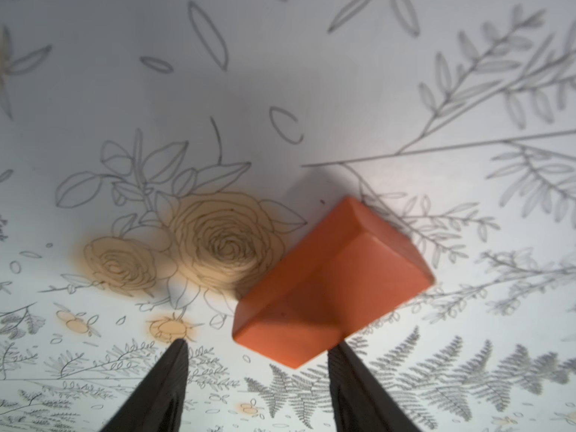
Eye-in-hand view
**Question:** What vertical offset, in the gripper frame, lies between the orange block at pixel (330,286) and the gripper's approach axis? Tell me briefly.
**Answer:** Should be 38 mm up.

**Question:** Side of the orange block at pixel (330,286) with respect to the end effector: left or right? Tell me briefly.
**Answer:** Hmm, right.

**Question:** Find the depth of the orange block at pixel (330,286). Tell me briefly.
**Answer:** Around 69 mm.

